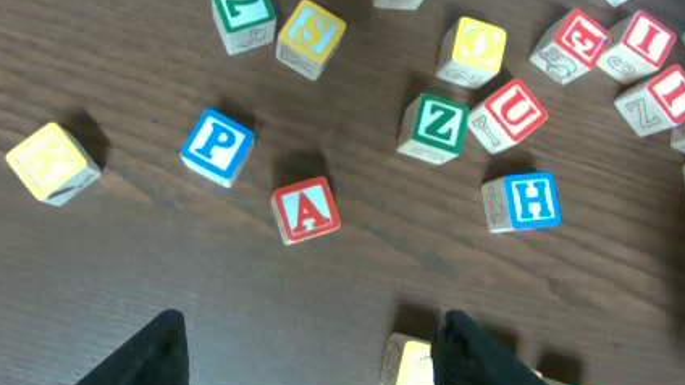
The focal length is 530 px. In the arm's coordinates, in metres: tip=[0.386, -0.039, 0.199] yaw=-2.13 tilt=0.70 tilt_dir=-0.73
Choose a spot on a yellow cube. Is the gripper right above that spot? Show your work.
Yellow cube: at (474, 41)
Where the gripper would land: (252, 300)
Gap right in the image ≈ 0.125 m
Gap up in the image ≈ 0.149 m
Image right, in the arm's axes = (cos(yaw), sin(yaw)) = (cos(-2.13), sin(-2.13)) = (-0.531, -0.848)
Image up, in the arm's axes = (-sin(yaw), cos(yaw)) = (0.848, -0.531)
Move = gap right × image right + gap up × image up = 0.125 × (-0.531, -0.848) + 0.149 × (0.848, -0.531) = (0.060, -0.185) m
Target = tip + move = (0.386, -0.039) + (0.060, -0.185) = (0.446, -0.224) m
Distance to move = √(0.060² + (-0.185)²) = 0.194 m
Lined up (within 0.02 m)? 0.194 ≥ 0.02, so no
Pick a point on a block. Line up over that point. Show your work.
Block: at (50, 162)
Where the gripper would land: (252, 300)
Gap right in the image ≈ -0.105 m
Gap up in the image ≈ 0.069 m
Image right, in the arm's axes = (cos(yaw), sin(yaw)) = (cos(-2.13), sin(-2.13)) = (-0.531, -0.848)
Image up, in the arm's axes = (-sin(yaw), cos(yaw)) = (0.848, -0.531)
Move = gap right × image right + gap up × image up = -0.105 × (-0.531, -0.848) + 0.069 × (0.848, -0.531) = (0.114, 0.052) m
Target = tip + move = (0.386, -0.039) + (0.114, 0.052) = (0.500, 0.013) m
Distance to move = √(0.114² + 0.052²) = 0.125 m
Already lined up (within 0.02 m)? 0.125 ≥ 0.02, so no
